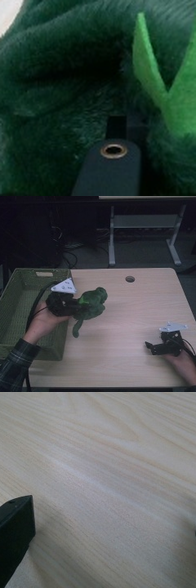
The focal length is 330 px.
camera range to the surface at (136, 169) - 6.8 cm
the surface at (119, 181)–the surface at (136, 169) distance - 0.5 cm
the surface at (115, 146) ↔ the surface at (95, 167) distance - 0.9 cm
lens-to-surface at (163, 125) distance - 7.9 cm
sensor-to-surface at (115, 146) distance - 7.7 cm
